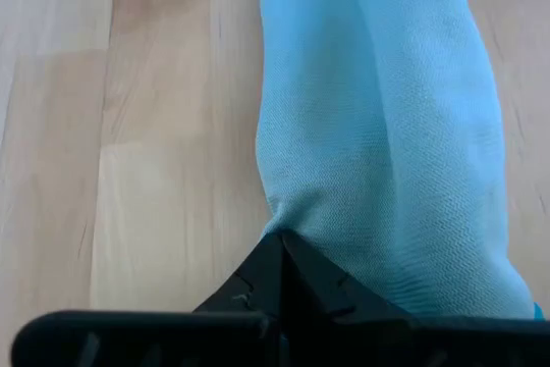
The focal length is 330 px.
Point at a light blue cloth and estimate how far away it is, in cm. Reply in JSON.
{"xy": [381, 149], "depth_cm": 10.4}
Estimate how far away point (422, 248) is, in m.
0.089
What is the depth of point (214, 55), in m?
0.137
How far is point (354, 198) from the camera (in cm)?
10.0
